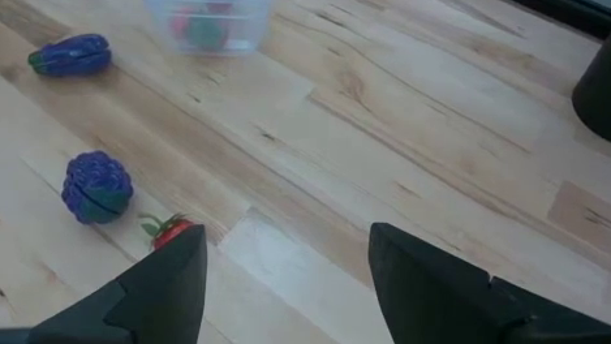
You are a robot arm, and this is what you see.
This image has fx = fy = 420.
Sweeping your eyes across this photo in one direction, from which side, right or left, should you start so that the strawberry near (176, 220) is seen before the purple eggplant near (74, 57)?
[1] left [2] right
[2] right
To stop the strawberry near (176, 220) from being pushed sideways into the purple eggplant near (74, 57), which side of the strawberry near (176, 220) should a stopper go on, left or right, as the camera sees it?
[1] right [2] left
[2] left
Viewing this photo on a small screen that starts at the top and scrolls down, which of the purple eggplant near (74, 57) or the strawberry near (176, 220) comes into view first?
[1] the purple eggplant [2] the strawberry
[1] the purple eggplant
